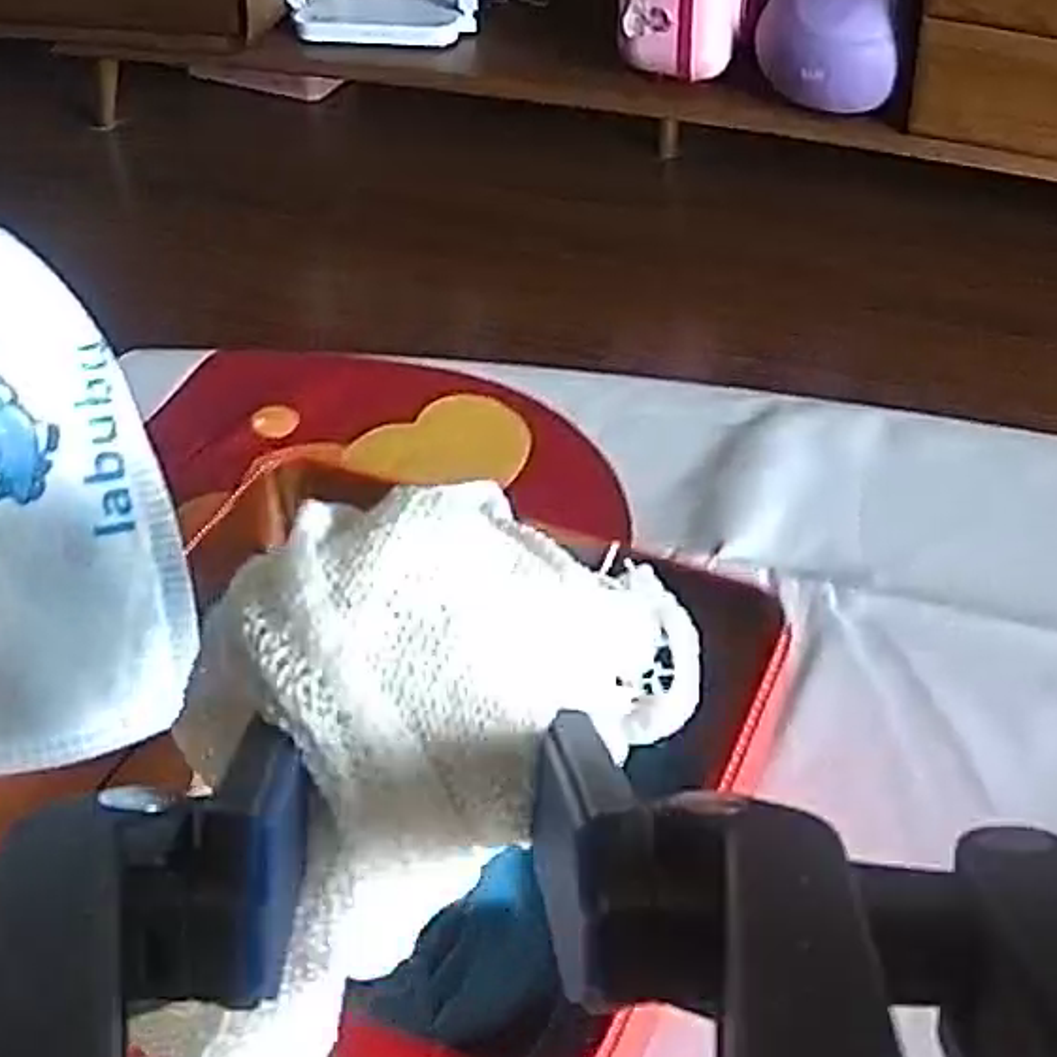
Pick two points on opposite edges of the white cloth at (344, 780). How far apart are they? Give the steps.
True size ≈ 3.6 cm
Endpoints: (203, 656), (469, 890)
Size in pixels = √((469 - 203)² + (890 - 656)²) = 354 px
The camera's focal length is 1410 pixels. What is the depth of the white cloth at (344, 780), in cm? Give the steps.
Depth = focal length × true size / size in pixels = 1410 × 3.6 / 354 = 14.3 cm
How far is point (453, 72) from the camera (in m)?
1.760
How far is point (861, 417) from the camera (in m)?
0.578
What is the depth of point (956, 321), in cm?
153.1
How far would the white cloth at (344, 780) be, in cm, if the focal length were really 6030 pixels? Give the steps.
Depth = focal length × true size / size in pixels = 6030 × 3.6 / 354 = 61.3 cm
